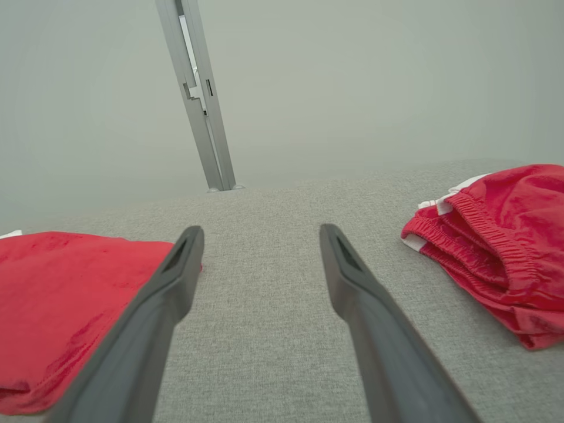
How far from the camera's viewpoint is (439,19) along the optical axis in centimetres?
58.8

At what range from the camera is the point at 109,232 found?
35.8cm

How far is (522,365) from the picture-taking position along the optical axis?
18.4cm

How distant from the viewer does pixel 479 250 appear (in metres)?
0.243

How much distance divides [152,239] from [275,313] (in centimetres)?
18.5

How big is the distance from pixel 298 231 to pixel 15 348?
25.9cm

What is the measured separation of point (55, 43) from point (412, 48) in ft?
2.480

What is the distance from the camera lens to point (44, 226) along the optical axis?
0.401 meters

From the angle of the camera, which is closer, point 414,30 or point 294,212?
point 294,212

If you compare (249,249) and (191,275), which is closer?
(191,275)

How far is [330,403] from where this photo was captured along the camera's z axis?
17.3 cm

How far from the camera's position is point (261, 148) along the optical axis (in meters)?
0.711

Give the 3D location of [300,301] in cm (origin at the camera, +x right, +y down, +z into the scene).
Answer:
(1.4, 7.2, 23.5)

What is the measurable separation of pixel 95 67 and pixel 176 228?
508 mm

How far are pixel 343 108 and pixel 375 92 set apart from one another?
0.074 metres

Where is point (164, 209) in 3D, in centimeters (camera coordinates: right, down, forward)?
(-17.1, -0.2, 40.6)

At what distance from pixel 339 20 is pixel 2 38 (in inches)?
28.59

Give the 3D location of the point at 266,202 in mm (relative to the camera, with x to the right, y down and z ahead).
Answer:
(-21, -11, 385)

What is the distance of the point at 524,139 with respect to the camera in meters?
0.725

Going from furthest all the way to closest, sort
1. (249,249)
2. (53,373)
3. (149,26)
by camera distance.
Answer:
1. (149,26)
2. (249,249)
3. (53,373)

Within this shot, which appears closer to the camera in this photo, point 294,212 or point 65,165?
point 294,212

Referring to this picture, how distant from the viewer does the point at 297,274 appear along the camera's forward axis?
10.22 inches

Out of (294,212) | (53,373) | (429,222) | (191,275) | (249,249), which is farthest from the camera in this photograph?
(294,212)
